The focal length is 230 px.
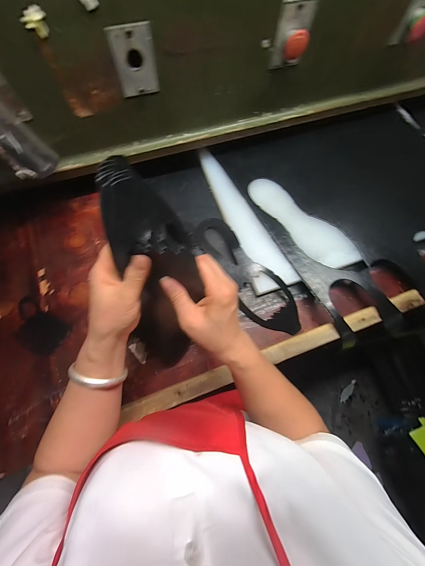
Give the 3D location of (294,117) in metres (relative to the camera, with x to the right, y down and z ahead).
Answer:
(0.192, -0.387, 0.536)

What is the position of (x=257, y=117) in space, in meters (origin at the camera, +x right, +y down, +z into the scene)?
(0.101, -0.375, 0.517)

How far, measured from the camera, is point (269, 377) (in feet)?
0.966

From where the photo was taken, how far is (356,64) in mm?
487

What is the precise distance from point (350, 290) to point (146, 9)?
22.78 inches

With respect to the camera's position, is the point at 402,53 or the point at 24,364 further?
the point at 402,53

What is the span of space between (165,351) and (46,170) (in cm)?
39.6

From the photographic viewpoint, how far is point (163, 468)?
0.219 m

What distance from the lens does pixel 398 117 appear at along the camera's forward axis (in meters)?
0.607

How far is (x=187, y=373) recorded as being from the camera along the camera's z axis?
0.441 metres

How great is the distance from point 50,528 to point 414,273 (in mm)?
677

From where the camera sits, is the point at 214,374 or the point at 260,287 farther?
the point at 260,287

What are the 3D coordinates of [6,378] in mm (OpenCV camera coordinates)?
(-386, 179, 425)

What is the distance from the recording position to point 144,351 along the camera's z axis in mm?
440

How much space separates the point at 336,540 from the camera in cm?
17.0

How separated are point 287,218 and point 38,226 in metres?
0.568

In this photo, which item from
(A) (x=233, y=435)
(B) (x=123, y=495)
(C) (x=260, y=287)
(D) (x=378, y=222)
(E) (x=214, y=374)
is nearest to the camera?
(B) (x=123, y=495)

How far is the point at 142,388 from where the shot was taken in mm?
428

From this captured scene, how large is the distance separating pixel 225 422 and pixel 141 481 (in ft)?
0.351

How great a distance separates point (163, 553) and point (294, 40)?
668 millimetres

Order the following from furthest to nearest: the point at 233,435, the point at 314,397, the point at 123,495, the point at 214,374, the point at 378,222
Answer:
1. the point at 314,397
2. the point at 378,222
3. the point at 214,374
4. the point at 233,435
5. the point at 123,495

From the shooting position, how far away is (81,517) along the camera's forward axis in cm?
18.3
